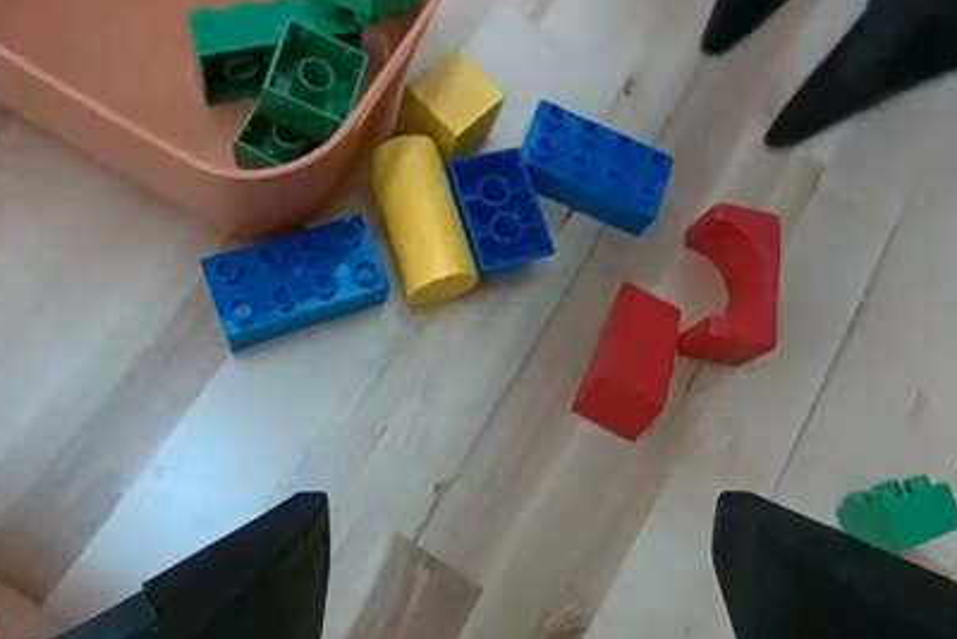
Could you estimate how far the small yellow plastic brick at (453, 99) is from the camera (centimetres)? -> 30.9 cm
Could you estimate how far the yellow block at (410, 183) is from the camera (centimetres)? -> 30.0 cm
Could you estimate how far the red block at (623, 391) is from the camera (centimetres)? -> 30.3 cm
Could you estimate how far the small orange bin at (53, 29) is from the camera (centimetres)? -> 31.2 cm
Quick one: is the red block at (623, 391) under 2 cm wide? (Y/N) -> N
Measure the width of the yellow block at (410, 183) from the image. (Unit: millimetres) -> 28 mm
